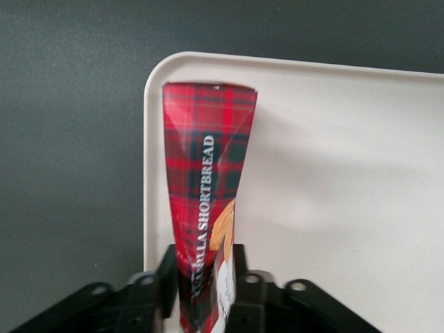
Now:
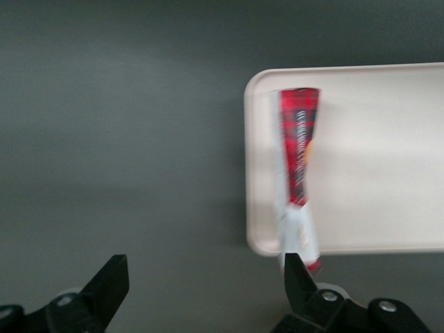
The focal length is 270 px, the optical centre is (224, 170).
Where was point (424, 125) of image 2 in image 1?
[424, 168]
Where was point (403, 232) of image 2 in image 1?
[382, 322]
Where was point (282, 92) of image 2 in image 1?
[176, 85]
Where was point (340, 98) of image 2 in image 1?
[306, 114]
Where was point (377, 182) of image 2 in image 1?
[351, 248]
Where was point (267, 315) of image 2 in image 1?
out of view
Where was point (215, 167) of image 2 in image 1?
[95, 208]
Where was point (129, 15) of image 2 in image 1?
out of view
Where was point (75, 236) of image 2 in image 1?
out of view
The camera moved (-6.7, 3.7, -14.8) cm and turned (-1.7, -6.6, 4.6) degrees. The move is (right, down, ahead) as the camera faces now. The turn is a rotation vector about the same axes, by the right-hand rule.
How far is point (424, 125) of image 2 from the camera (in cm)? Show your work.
Same point in image 1: (424, 168)
Lens distortion: small
With the camera's turn undone = (424, 168) rotated by (1.7, 6.6, -4.6) degrees = (476, 140)
Shift in x = 476 - 424 = 52 px
Pixels from centre = 476 - 224 = 252 px
Depth = (focal length * move right - pixels from centre * move ahead) / shift = (270 * (-6.7) - 252 * (-14.8)) / 52 = (-1809 - (-3729.6)) / 52 = 1920.6 / 52 = 36.9 cm
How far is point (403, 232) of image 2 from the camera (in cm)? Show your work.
Same point in image 1: (382, 322)
Lens distortion: small
With the camera's turn undone = (382, 322) rotated by (1.7, 6.6, -4.6) degrees = (436, 308)
Shift in y = 308 - 232 = 76 px
Pixels from centre = 308 - 170 = 138 px
Depth = (focal length * move down - pixels from centre * move ahead) / shift = (270 * 3.7 - 138 * (-14.8)) / 76 = (999 - (-2042.4)) / 76 = 3041.4 / 76 = 40.0 cm
